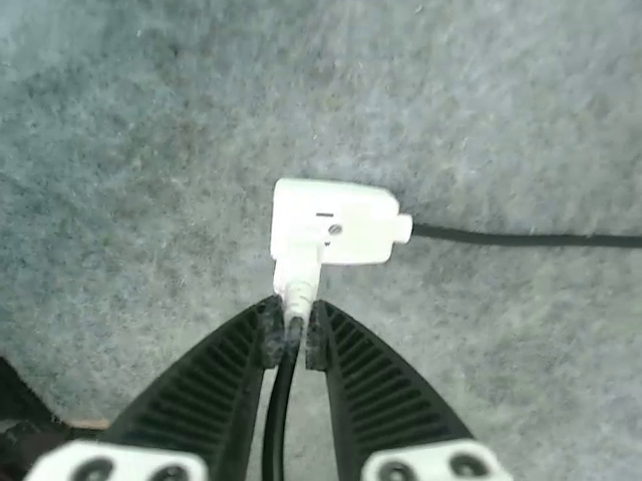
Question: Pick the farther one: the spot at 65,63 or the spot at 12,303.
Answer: spot at 12,303

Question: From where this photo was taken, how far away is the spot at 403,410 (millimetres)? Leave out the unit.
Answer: 89

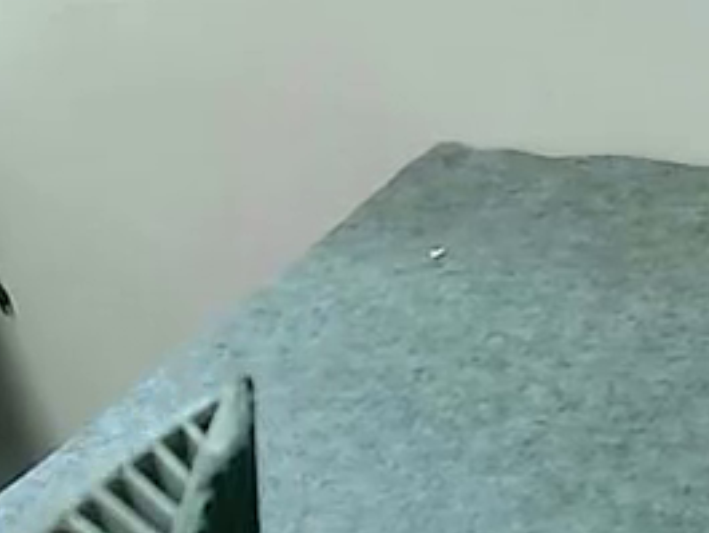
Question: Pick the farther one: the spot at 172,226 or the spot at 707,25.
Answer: spot at 172,226

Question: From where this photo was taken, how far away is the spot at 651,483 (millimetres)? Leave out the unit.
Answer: 404

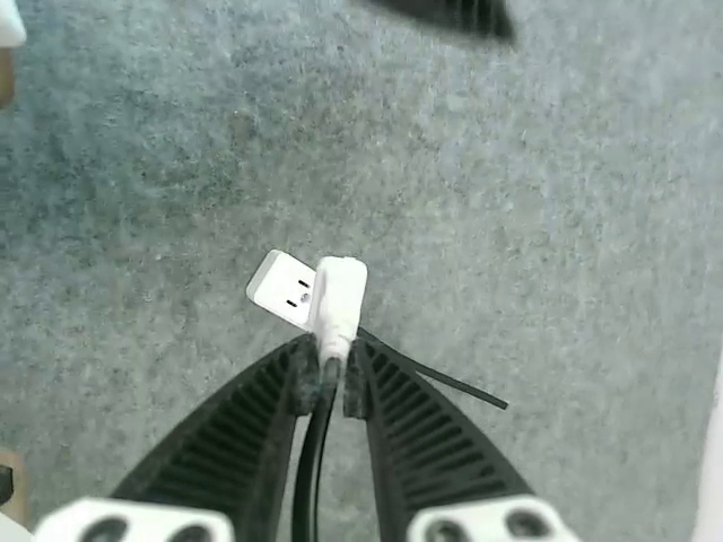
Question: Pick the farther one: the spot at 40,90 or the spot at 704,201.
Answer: spot at 704,201

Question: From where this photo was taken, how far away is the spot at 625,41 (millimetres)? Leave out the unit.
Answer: 343

